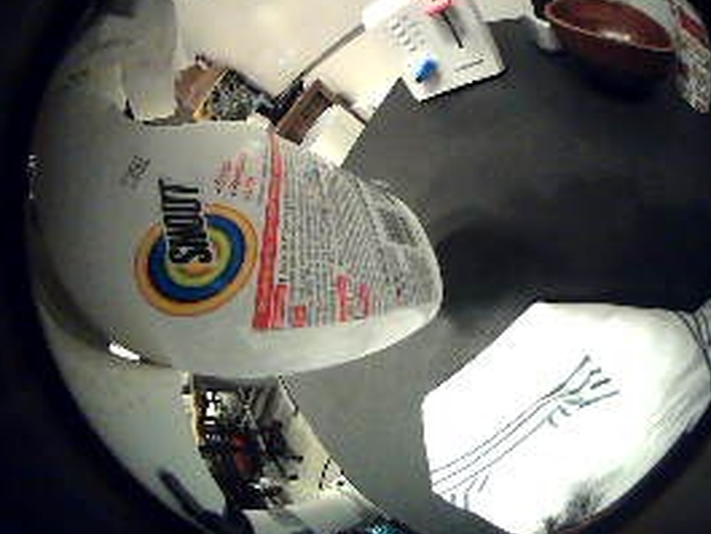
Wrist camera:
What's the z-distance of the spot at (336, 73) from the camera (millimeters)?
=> 700
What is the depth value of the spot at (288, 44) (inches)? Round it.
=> 23
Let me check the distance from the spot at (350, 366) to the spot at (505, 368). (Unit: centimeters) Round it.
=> 18
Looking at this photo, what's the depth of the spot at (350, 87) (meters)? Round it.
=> 0.76
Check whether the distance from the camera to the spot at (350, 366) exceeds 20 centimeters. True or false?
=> True
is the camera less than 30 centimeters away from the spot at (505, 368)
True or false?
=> True
